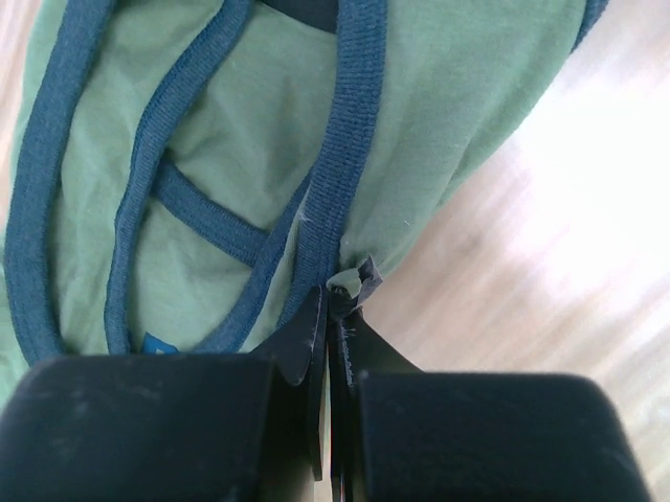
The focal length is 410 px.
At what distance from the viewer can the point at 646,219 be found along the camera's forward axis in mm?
134

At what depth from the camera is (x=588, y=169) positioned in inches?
5.33

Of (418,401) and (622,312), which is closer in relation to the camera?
(418,401)

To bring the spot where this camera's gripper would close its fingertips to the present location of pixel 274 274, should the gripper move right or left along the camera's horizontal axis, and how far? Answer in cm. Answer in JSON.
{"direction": "left", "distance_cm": 2.0}

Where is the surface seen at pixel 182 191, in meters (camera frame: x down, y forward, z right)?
(-0.023, 0.160, -0.060)

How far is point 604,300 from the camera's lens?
0.469 feet

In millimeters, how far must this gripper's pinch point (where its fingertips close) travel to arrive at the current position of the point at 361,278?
18

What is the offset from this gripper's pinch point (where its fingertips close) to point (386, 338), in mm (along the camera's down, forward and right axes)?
(18, 18, 23)

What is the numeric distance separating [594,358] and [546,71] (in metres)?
0.102

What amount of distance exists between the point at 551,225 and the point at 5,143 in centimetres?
24.5

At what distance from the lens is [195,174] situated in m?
0.159

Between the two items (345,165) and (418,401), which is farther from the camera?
(345,165)

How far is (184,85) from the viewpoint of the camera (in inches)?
5.74

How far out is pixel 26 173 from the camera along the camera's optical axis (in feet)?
0.547

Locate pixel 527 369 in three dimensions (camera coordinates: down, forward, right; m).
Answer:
(0.046, 0.155, 0.073)

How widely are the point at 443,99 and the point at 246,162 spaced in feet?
0.237

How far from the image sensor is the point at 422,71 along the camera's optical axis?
0.407ft

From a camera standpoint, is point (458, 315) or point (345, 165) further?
point (458, 315)

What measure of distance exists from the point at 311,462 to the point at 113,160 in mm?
144

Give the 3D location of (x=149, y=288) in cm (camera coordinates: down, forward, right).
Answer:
(1.6, 17.5, -8.1)

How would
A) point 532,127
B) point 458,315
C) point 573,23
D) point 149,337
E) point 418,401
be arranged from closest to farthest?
1. point 418,401
2. point 573,23
3. point 532,127
4. point 458,315
5. point 149,337

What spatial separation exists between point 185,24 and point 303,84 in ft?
0.154

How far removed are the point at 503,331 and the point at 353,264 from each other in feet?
0.213

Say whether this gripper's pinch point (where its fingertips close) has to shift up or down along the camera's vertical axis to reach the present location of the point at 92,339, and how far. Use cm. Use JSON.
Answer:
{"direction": "down", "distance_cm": 2.3}

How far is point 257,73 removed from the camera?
142 mm

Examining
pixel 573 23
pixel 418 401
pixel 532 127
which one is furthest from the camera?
pixel 532 127

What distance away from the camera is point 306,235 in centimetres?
13.8
